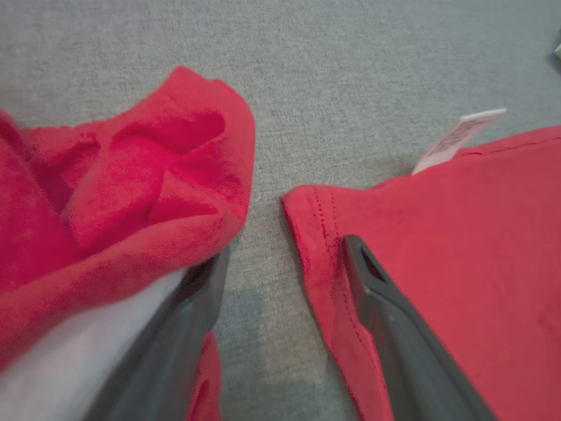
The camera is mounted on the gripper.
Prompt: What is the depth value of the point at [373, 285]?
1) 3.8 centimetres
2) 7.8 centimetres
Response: 2

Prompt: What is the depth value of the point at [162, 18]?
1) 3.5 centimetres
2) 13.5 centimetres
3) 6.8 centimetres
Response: 2

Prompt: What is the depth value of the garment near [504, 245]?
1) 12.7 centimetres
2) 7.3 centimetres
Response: 1

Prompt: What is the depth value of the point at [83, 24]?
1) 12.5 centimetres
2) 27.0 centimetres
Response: 1

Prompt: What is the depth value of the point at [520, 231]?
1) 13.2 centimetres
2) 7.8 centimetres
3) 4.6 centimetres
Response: 1

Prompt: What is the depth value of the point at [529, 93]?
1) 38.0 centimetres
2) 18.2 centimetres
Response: 2

